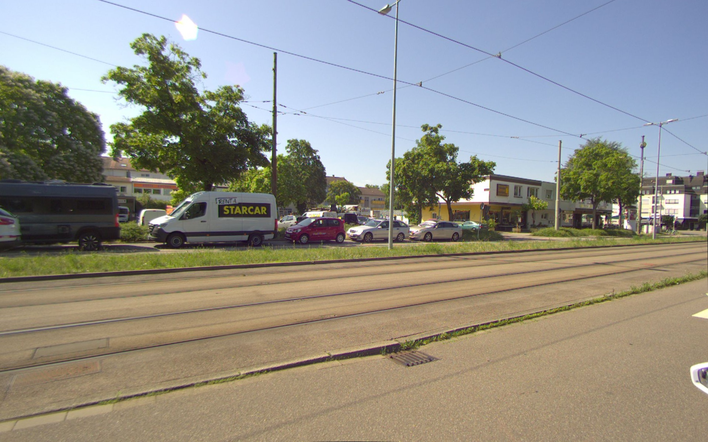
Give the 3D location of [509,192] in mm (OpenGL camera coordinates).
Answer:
(20158, 3937, -47849)

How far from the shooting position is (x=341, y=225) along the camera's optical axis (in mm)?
21899

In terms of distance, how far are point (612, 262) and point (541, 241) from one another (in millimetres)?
6750

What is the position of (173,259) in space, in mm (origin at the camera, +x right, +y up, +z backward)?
(-4887, -917, -9689)

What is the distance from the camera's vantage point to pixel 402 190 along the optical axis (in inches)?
1503

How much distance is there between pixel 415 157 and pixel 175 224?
19578mm

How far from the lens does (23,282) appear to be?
716 centimetres

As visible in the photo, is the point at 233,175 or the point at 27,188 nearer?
the point at 27,188

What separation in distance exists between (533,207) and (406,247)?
4744 cm

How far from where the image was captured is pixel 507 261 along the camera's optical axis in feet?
41.2

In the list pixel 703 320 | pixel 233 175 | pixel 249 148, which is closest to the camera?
pixel 703 320

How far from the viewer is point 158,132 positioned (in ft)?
62.3

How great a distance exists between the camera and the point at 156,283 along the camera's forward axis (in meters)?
7.46

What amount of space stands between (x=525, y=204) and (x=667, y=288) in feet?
136

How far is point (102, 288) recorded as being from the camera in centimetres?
684

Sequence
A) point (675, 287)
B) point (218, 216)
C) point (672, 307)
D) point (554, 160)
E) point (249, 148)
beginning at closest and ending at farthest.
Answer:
point (672, 307) < point (675, 287) < point (218, 216) < point (249, 148) < point (554, 160)

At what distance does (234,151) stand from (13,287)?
13.7 metres

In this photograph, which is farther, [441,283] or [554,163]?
[554,163]

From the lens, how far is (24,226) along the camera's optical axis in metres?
10.1

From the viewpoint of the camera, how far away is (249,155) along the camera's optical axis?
2340 cm

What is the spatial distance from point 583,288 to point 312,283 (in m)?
5.88

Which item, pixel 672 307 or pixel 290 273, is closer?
pixel 672 307

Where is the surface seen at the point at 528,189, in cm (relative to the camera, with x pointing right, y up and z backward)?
(2447, 473, -5163)
